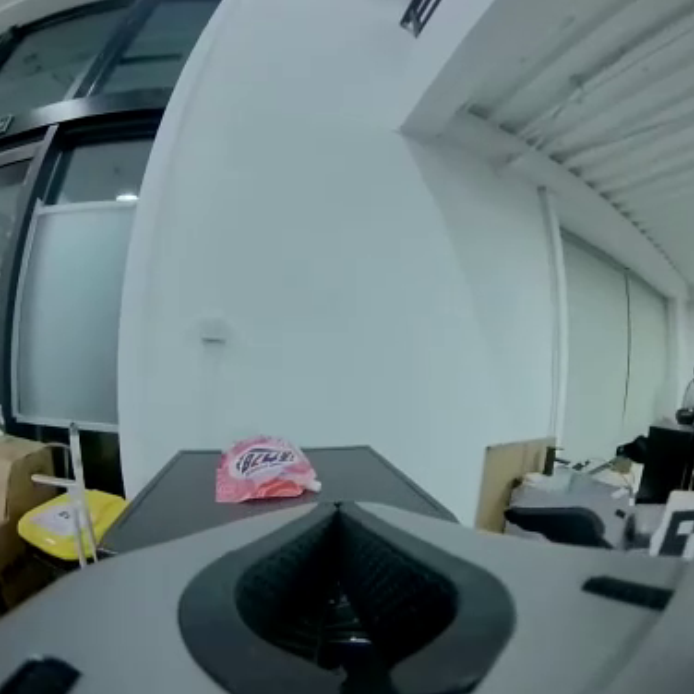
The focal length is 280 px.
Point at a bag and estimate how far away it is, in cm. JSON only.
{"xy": [263, 471], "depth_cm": 56.7}
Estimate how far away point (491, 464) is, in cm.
135.6
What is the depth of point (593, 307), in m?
1.992
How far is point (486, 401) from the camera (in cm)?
135.6
